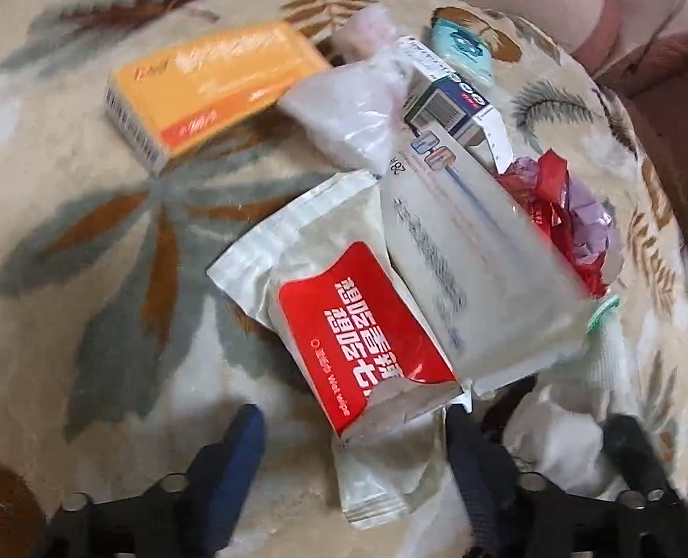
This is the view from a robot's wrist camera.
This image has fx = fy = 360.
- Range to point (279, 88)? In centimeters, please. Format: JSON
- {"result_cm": 14.7}
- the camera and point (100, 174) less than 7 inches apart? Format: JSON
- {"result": true}
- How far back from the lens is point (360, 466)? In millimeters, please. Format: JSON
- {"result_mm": 110}
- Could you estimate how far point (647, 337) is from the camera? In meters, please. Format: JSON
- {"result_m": 0.240}
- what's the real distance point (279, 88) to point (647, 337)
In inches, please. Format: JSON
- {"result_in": 13.6}
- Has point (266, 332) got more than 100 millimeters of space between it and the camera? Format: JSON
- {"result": true}
